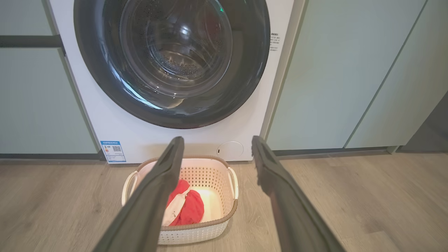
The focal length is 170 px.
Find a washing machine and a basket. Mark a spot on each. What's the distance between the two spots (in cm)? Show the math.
Washing machine: at (173, 58), depth ≈ 50.8 cm
Basket: at (209, 175), depth ≈ 62.0 cm
Gap across the image ≈ 39.0 cm
Depth gap = 62.0 - 50.8 = 11.2 cm
Straight-line distance = √(gap across the image² + depth gap²) = √(39.0² + 11.2²) = 40.6 cm
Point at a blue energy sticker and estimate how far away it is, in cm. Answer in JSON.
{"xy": [112, 149], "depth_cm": 64.0}
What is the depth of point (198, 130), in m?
0.634
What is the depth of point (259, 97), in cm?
58.6
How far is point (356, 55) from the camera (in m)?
0.558
